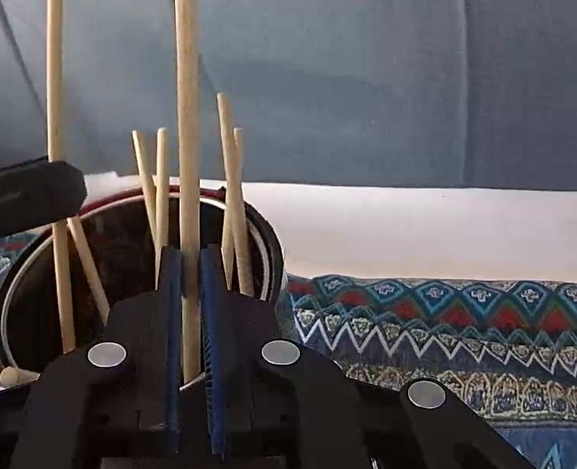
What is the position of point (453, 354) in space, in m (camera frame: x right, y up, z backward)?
(0.104, -0.077, -0.280)

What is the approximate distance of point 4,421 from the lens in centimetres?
6.7

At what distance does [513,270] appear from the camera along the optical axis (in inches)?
13.59

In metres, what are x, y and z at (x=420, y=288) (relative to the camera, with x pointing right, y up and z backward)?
(0.097, -0.042, -0.342)

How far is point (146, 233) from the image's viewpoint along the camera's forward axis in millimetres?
197

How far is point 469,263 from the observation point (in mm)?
363

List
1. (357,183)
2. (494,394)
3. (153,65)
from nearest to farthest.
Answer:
(494,394) → (153,65) → (357,183)

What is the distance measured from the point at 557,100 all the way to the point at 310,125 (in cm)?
19.7

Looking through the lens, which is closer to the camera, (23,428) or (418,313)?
(23,428)

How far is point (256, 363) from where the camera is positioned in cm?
8.6

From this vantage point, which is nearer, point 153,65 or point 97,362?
point 97,362

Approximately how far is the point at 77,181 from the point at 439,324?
0.813 ft

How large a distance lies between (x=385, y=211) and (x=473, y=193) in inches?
3.08

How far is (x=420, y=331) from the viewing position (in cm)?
29.6

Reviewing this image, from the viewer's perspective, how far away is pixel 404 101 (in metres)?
0.334

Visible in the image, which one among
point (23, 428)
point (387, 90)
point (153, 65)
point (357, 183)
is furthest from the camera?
point (357, 183)

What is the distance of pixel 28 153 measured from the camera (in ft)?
1.664

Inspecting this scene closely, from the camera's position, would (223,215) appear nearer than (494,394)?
Yes

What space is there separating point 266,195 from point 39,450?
15.19 inches

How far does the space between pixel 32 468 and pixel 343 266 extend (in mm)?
343

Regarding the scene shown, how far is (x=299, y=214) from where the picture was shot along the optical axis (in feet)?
1.413

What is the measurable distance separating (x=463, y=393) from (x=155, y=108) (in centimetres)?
33.6

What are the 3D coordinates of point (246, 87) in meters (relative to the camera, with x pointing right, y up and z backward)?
(-0.031, 0.114, -0.360)
